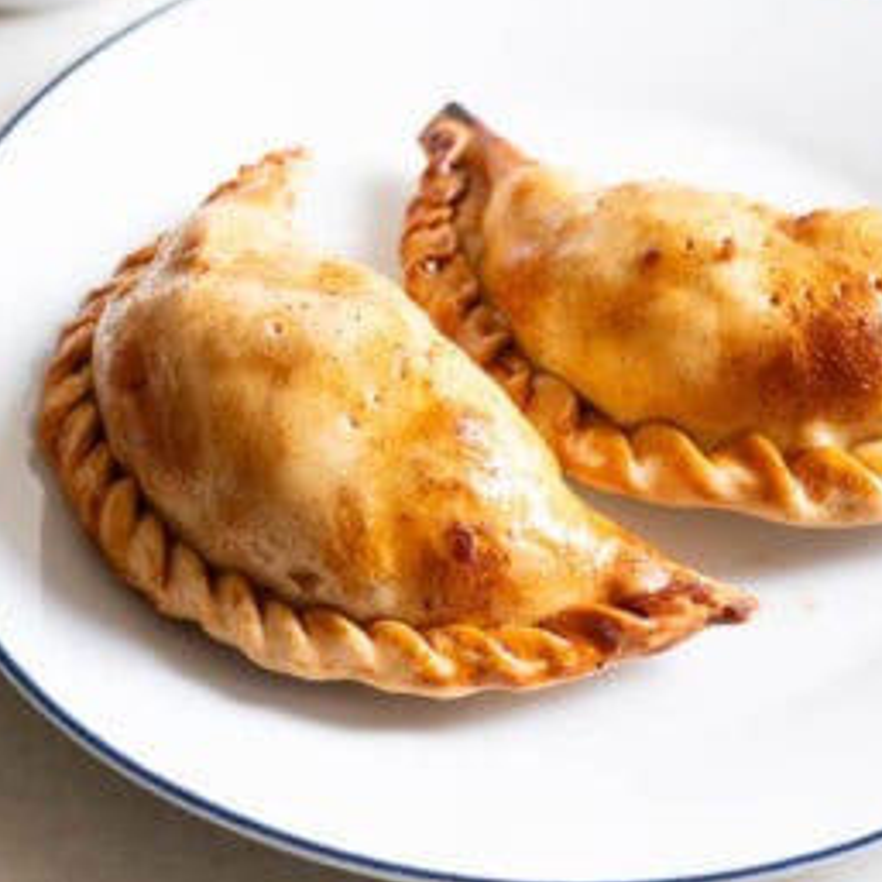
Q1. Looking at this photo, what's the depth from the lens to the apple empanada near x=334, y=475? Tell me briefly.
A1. About 637 millimeters from the camera.

